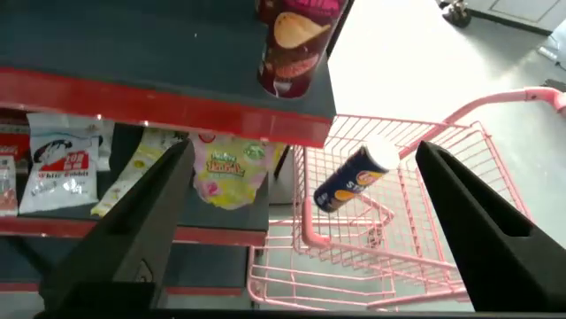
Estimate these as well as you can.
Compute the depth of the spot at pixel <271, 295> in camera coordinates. Roughly 43.4 in
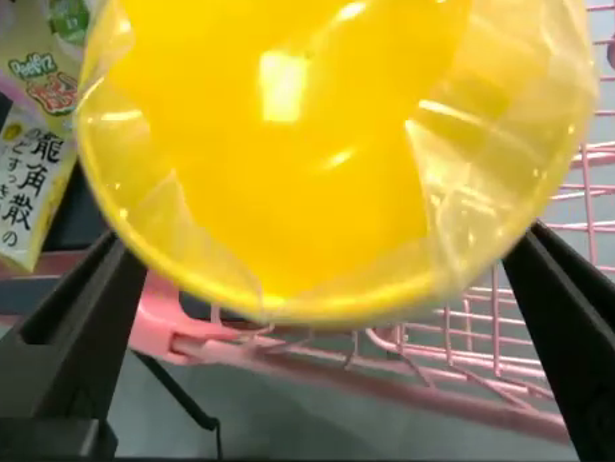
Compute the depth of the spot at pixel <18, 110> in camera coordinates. Roughly 19.5 in
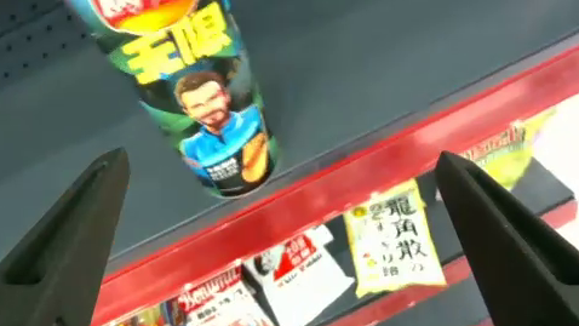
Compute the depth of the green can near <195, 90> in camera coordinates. Roughly 8.0 in
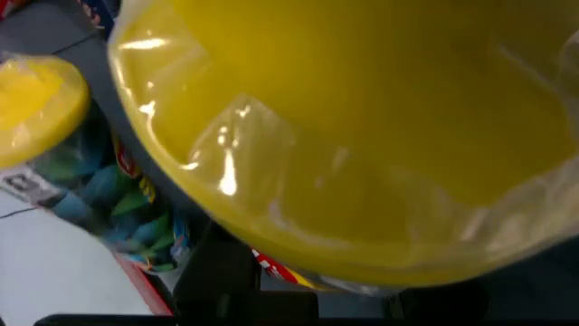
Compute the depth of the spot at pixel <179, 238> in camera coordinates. Roughly 10.7 in
